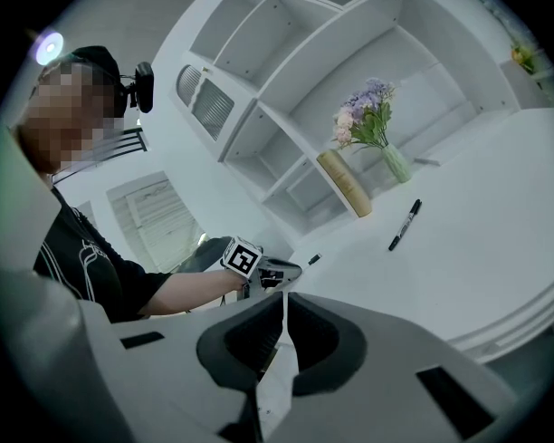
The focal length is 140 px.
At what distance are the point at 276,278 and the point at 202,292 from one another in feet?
0.634

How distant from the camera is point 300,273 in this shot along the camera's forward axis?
0.361 meters

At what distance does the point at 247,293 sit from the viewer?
0.314 meters

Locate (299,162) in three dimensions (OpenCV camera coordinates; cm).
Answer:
(7.0, -19.0, 41.6)

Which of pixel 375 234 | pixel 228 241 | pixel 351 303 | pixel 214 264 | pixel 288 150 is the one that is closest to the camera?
pixel 351 303

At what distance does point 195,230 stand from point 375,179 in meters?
4.994

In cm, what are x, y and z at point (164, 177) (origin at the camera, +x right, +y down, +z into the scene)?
(-158.4, -62.2, 157.1)

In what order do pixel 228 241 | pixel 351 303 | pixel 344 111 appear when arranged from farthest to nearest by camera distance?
pixel 228 241
pixel 344 111
pixel 351 303

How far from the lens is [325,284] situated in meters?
0.256

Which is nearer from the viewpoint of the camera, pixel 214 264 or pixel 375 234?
pixel 375 234

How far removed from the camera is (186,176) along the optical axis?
4.081 ft

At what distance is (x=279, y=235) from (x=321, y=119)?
75.2 cm

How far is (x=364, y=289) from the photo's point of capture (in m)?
0.173

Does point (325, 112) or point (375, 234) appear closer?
point (375, 234)

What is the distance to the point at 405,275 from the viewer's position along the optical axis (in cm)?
13.3

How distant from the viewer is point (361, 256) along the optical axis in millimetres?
241

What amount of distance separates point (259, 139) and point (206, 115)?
0.268 metres

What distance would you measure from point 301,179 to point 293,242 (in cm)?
32.8

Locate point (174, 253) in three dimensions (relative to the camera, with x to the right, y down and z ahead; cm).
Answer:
(-362.6, 110.2, 413.2)

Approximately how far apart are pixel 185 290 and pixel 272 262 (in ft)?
0.790

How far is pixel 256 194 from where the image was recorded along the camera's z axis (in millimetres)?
586

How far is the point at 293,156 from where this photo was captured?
65.0cm

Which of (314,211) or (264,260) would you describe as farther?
(314,211)
